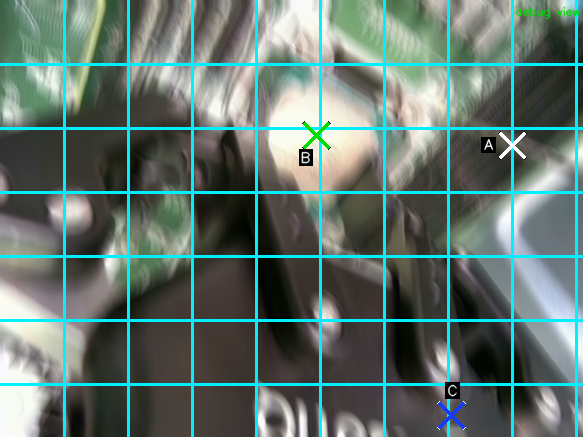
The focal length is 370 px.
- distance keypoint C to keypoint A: 2.9 in.
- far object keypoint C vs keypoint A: Keypoint A.
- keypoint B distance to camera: 5.5 in.
